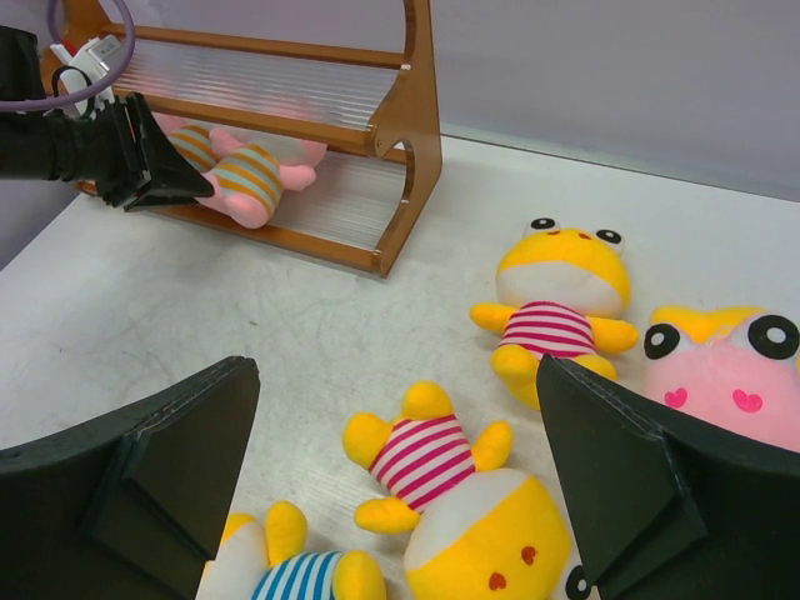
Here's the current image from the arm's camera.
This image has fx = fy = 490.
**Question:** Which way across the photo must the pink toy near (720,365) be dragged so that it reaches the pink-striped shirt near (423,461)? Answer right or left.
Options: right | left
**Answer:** left

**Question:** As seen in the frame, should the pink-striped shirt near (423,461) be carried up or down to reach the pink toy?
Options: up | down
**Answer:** up

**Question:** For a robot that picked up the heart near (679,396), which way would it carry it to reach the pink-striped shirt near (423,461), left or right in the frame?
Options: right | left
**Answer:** left

